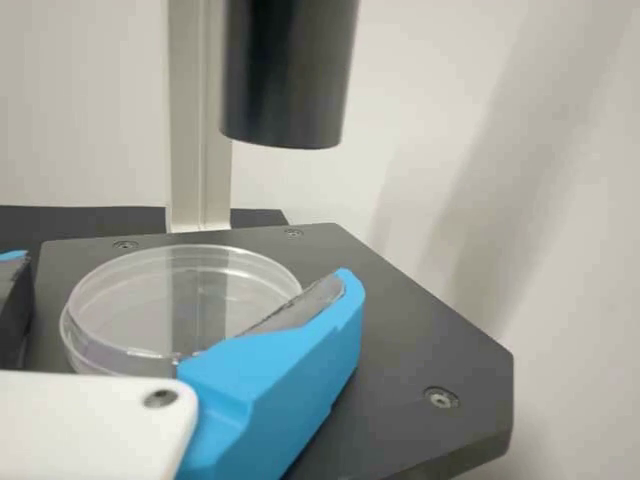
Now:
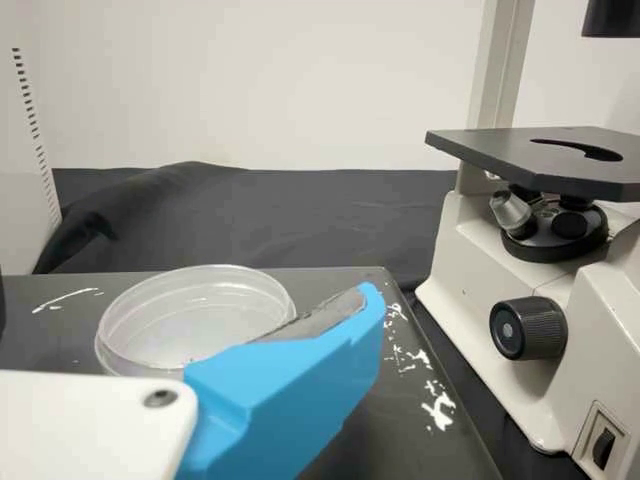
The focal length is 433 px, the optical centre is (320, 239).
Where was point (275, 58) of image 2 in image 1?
out of view
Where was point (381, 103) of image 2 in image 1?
[136, 79]
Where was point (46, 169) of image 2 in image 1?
out of view
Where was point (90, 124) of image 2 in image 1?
out of view
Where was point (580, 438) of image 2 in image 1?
out of view
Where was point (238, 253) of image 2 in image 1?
out of view
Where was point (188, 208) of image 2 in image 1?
out of view
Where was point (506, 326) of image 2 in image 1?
out of view
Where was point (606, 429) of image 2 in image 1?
out of view
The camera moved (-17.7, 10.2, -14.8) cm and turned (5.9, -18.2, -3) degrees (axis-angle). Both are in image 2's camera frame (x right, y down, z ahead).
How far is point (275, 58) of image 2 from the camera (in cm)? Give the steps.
Same point in image 1: out of view, so can't triangulate
Depth ~ 90.9 cm
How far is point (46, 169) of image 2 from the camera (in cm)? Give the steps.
Same point in image 1: out of view, so can't triangulate
Depth ~ 55.9 cm
